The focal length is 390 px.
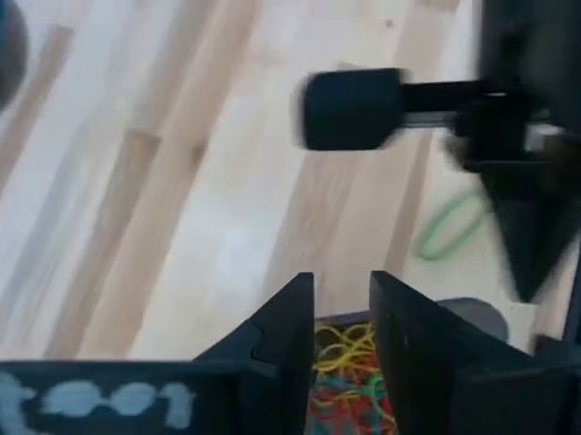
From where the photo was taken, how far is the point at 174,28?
38.8 cm

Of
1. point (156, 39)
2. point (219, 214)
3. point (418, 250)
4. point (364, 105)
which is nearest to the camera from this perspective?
point (364, 105)

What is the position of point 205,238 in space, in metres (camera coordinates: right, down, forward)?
(-0.073, 0.018, 0.340)

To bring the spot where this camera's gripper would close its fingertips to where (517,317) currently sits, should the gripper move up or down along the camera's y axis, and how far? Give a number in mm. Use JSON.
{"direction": "down", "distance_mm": 57}

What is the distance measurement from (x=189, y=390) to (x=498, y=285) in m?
0.32

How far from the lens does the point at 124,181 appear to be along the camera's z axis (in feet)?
1.19

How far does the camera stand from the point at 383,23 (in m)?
0.36

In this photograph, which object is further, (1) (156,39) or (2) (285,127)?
(1) (156,39)

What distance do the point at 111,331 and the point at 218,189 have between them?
0.493ft

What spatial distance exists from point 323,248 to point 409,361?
0.25 meters

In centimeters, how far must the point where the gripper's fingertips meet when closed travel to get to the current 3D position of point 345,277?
21.2

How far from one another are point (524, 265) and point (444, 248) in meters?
0.15

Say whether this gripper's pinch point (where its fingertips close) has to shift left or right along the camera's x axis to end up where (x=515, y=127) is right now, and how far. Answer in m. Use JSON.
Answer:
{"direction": "right", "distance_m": 0.065}

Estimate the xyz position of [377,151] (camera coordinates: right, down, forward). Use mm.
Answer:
(74, -57, 333)

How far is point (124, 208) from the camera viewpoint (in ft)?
1.17

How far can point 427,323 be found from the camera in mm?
73

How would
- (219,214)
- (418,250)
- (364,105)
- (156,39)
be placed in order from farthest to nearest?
(156,39) → (219,214) → (418,250) → (364,105)

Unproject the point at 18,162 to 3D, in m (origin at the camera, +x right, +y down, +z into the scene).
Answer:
(-0.257, -0.052, 0.382)

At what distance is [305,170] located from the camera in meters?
0.34

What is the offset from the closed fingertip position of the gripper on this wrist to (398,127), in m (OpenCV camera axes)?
(0.023, -0.053, 0.031)

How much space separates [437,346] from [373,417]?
0.26 metres

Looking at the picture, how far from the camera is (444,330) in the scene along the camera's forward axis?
7.0 centimetres

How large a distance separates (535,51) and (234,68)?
305 millimetres

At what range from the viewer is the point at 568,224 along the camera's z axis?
0.15 meters

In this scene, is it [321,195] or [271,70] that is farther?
[271,70]

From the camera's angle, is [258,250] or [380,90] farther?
[258,250]

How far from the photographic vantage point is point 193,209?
0.35m
